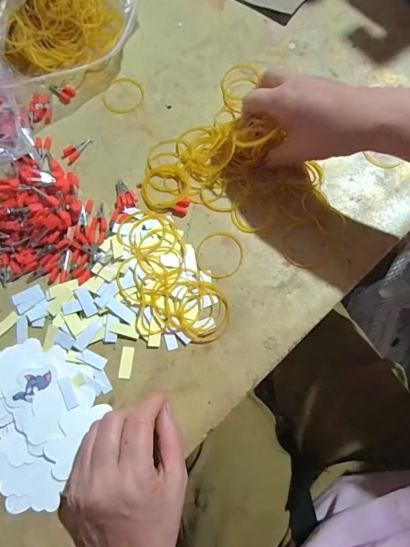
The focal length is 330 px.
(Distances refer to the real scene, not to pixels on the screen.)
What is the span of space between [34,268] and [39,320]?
0.053 meters

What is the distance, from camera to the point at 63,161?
1.218 ft

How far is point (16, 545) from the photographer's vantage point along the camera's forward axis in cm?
28.5

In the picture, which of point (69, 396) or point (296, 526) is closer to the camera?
point (69, 396)

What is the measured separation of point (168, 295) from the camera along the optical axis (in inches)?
12.82

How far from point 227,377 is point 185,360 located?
42mm

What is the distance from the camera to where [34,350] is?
316mm

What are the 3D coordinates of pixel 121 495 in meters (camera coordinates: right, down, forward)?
(-0.057, 0.152, 0.235)

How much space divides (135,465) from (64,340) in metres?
0.134

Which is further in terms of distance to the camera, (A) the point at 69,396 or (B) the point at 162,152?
(B) the point at 162,152

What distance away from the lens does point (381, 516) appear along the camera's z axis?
31.1cm

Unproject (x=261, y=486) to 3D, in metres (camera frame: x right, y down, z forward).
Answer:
(0.066, 0.247, 0.394)

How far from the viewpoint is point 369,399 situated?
40.4 centimetres

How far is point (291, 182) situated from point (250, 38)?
207 millimetres

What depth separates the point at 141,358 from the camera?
319mm

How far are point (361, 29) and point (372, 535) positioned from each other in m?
0.550

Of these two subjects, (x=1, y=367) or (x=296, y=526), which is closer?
(x=1, y=367)

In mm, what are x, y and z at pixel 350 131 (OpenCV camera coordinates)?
(112, -109, 252)

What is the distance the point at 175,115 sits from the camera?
0.387 m

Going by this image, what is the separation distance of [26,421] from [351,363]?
0.358m

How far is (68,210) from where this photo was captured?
34.3cm
